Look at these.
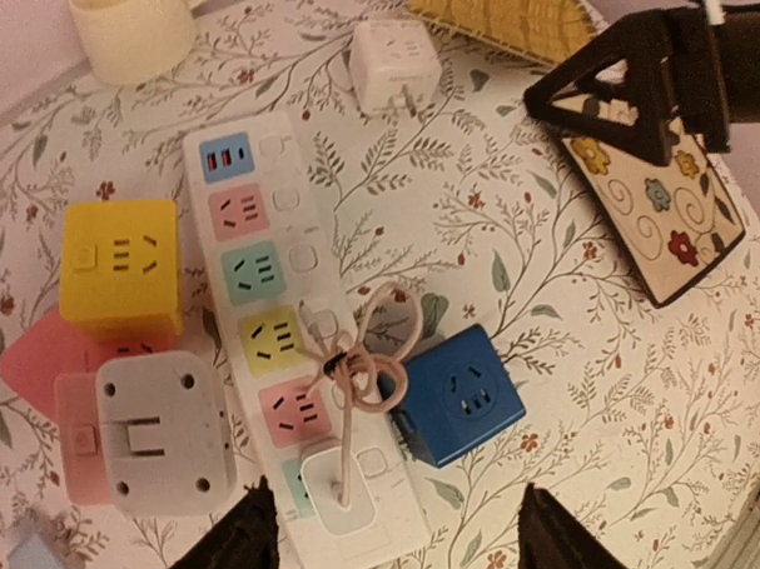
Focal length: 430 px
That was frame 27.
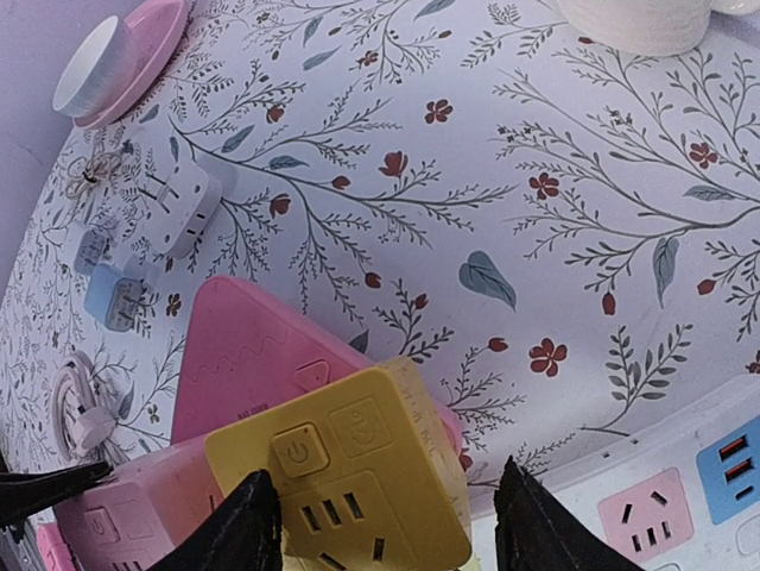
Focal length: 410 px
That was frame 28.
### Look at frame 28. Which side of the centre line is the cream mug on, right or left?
right

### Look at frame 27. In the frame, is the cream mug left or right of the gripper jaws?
left

